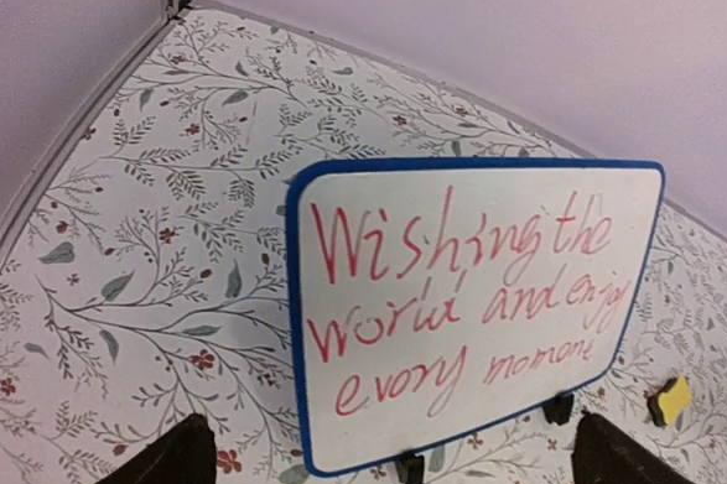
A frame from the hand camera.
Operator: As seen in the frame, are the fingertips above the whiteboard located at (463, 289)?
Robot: No.
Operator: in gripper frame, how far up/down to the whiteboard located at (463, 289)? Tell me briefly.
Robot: It's 0.048m down in the gripper's frame.
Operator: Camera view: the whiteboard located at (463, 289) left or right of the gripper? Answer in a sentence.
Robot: Relative to the gripper, the whiteboard located at (463, 289) is on the right.
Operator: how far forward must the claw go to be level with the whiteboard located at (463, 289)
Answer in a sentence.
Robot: The along-axis distance from the fingertips to the whiteboard located at (463, 289) works out to 0.141m.
